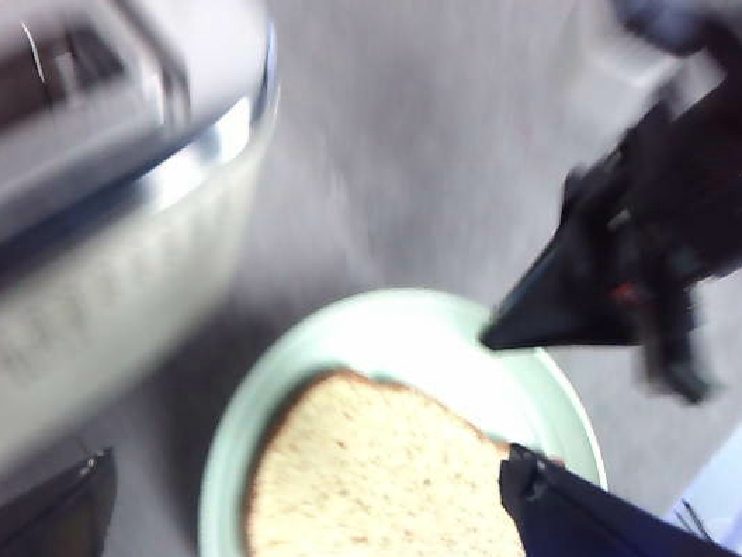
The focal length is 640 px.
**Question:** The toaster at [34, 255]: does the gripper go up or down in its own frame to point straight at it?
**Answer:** Up

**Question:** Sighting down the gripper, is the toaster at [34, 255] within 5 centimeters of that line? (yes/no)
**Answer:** No

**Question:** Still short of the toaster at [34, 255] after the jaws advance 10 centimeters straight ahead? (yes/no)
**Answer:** No

